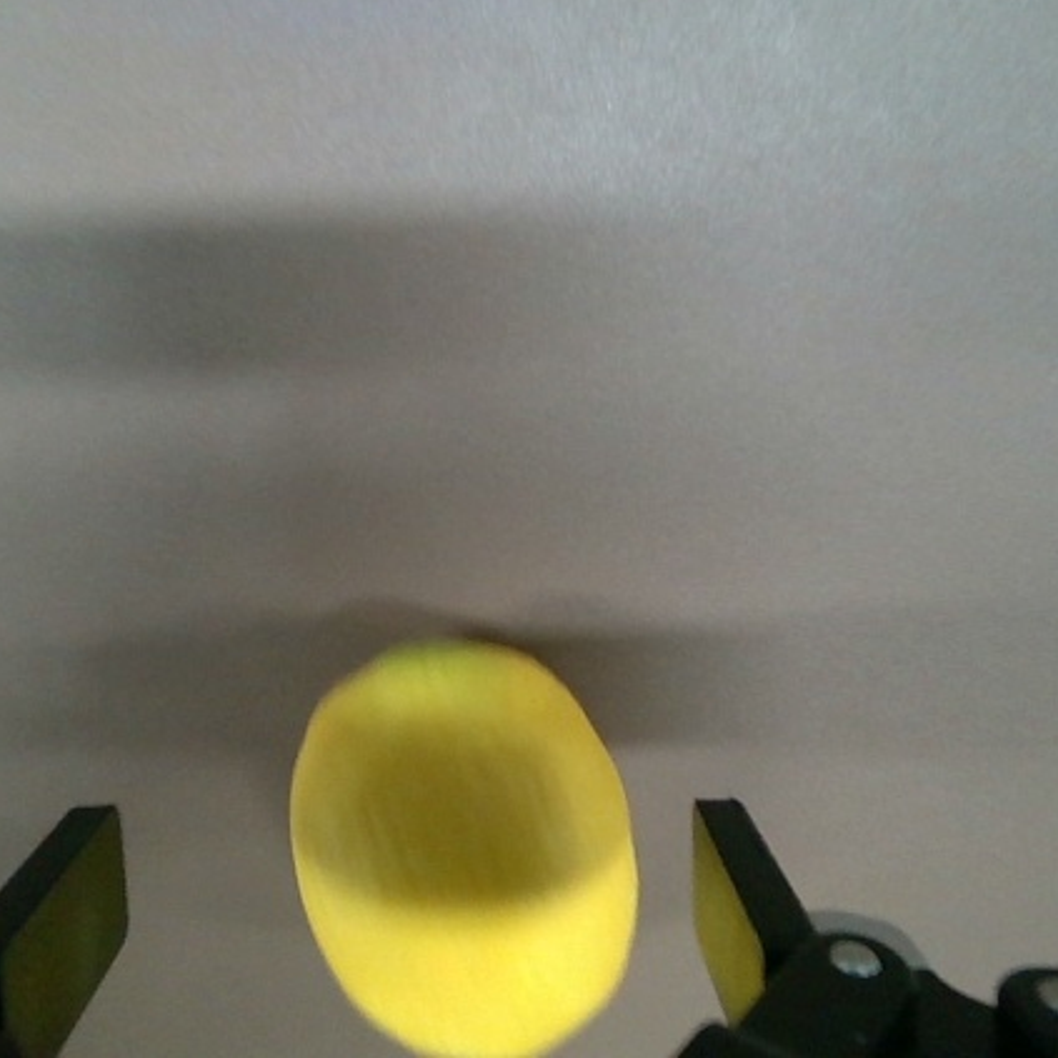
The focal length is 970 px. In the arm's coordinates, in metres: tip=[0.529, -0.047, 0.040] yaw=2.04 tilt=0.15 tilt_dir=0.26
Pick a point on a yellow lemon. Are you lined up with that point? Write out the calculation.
Yellow lemon: pixel (463, 846)
Where the gripper would land: (410, 814)
Offset right in the image ≈ 0.010 m
Offset up in the image ≈ 0.003 m
Image right, in the arm's axes = (cos(yaw), sin(yaw)) = (cos(2.04), sin(2.04)) = (-0.452, 0.892)
Image up, in the arm's axes = (-sin(yaw), cos(yaw)) = (-0.892, -0.452)
Move = offset right · image right + offset up · image up = 0.010 · (-0.452, 0.892) + 0.003 · (-0.892, -0.452) = (-0.007, 0.008) m
New position = tip + move = (0.529, -0.047) + (-0.007, 0.008) = (0.522, -0.039) m
Distance to move = √((-0.007)² + 0.008²) = 0.011 m
Lined up (within 0.02 m)? 0.011 < 0.02, so yes
